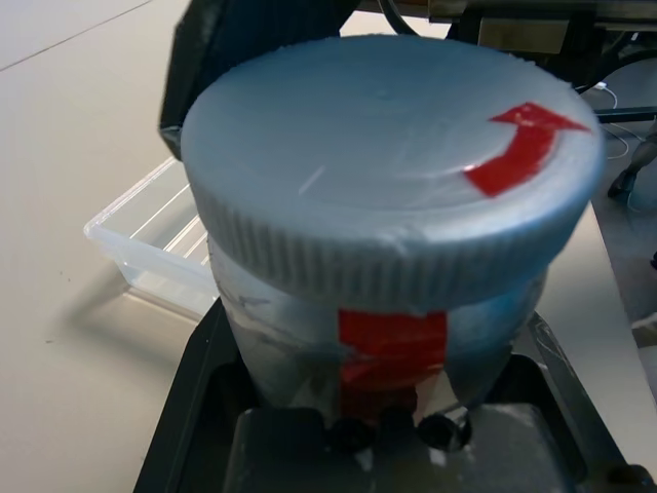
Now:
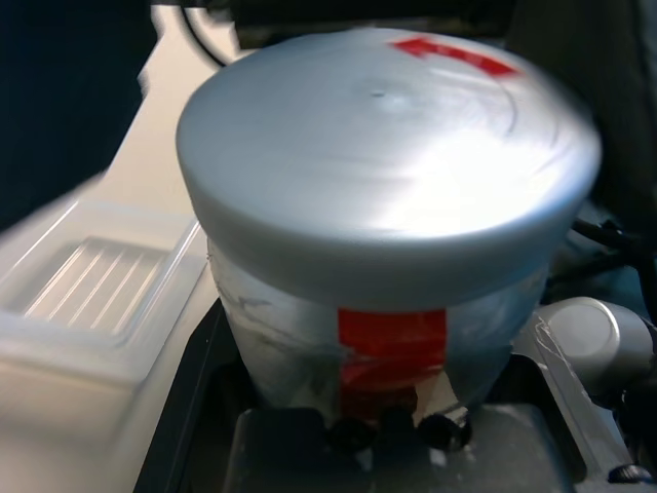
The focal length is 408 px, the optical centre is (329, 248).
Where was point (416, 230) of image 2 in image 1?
moved
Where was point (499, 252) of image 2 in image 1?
on the gripper
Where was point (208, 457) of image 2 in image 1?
on the gripper
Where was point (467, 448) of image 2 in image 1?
on the gripper
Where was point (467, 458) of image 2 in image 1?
on the gripper
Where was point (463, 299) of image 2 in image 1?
on the gripper
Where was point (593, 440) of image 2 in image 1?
on the gripper
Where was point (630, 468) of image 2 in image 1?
on the gripper
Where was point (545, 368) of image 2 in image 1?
on the gripper
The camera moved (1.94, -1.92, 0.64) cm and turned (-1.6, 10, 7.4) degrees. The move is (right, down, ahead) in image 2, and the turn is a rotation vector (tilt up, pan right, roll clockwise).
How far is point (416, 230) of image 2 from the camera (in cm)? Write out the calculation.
In image 1: it moved, so can't triangulate
Depth by eye ~ 5.1 cm
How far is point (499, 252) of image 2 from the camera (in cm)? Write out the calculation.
In image 1: it moves with the camera, so can't triangulate
Depth by eye ~ 5.2 cm
